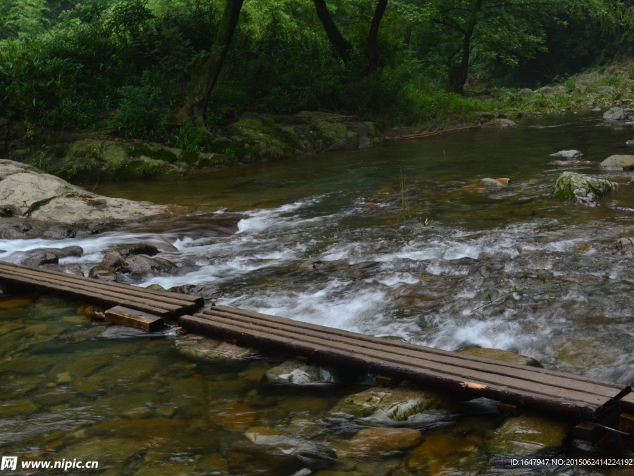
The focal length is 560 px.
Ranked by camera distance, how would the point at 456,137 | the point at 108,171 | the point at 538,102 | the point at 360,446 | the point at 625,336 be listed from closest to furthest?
the point at 360,446
the point at 625,336
the point at 108,171
the point at 456,137
the point at 538,102

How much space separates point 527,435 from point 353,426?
0.83 metres

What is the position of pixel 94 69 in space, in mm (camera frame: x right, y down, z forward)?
(-6218, -4702, 15522)

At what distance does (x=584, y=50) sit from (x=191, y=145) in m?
32.6

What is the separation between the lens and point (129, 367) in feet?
11.9

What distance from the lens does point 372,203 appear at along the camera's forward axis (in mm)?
8774

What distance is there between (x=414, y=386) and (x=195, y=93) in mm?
13178

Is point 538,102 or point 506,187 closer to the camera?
point 506,187

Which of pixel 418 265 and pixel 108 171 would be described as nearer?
pixel 418 265

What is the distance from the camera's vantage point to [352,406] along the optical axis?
3.02 metres

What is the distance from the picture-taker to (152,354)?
12.6 feet

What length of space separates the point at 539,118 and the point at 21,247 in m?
20.1

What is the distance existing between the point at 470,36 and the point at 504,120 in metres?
6.42

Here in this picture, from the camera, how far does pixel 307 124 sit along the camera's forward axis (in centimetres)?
1692

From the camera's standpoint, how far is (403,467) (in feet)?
8.17

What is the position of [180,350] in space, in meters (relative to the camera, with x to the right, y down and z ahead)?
(-0.95, 0.78, 3.88)

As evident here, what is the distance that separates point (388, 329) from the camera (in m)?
4.18

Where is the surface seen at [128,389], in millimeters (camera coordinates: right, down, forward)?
(-1116, 898, 3294)

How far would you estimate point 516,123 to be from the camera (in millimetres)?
20956

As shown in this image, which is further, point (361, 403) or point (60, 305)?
point (60, 305)

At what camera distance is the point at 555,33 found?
1487 inches

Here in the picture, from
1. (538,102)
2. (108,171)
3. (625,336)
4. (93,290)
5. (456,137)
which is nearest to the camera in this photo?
(625,336)

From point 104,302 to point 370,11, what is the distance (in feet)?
57.2
